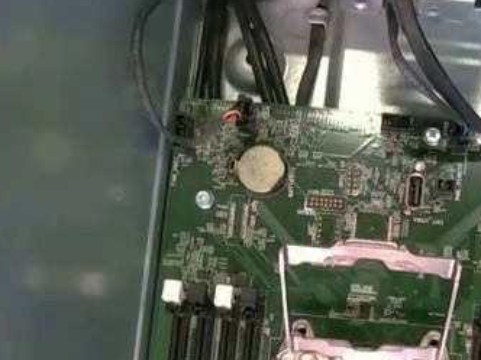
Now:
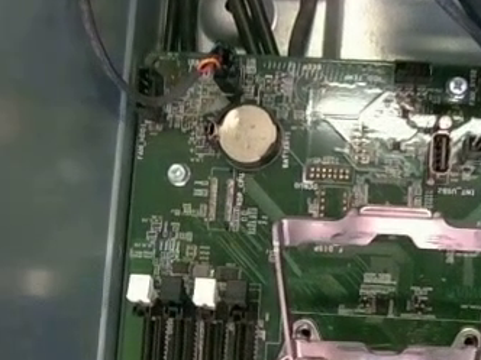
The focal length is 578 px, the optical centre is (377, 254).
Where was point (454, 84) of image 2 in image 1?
[429, 133]
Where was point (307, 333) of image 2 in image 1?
[303, 331]
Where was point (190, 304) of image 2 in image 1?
[211, 305]
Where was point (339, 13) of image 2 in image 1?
[339, 67]
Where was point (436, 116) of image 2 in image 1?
[414, 159]
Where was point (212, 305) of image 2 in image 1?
[229, 306]
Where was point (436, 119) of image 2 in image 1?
[414, 162]
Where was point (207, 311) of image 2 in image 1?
[225, 311]
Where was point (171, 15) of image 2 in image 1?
[201, 65]
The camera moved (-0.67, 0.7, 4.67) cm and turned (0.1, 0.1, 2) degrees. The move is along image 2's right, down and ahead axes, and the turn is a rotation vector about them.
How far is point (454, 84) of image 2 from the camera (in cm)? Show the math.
Match in image 1: (429, 133)
Lens distortion: small
With the camera's turn undone = (429, 133) rotated by (-0.1, -0.1, -2) degrees = (424, 132)
Shift in y = 132 - 84 = 48 px
Pixels from centre = 132 - 254 = -122 px
Depth = (focal length * move down - pixels from centre * move ahead) / shift = (578 * 0.7 - (-122) * 4.67) / 48 = (404.6 - (-569.74)) / 48 = 974.34 / 48 = 20.3 cm
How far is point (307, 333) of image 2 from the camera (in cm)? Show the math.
Match in image 1: (303, 331)
Lens distortion: small
With the camera's turn undone = (303, 331) rotated by (-0.1, -0.1, -2) degrees = (305, 335)
Shift in x = 305 - 307 = -2 px, too small to triangulate
Depth ~ 19.4 cm
